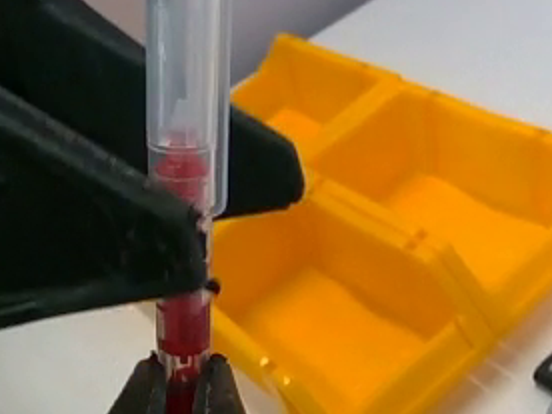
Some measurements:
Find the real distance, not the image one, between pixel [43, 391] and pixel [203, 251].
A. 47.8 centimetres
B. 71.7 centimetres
A
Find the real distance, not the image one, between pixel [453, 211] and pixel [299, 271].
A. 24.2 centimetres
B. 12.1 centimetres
B
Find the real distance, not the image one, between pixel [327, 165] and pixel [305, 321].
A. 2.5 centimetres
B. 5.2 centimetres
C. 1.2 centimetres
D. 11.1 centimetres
D
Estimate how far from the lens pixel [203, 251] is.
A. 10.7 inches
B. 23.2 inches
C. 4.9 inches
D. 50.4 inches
C
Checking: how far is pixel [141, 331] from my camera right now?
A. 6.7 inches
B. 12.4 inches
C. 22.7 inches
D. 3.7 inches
C
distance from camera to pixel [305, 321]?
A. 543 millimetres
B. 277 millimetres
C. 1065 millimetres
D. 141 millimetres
A
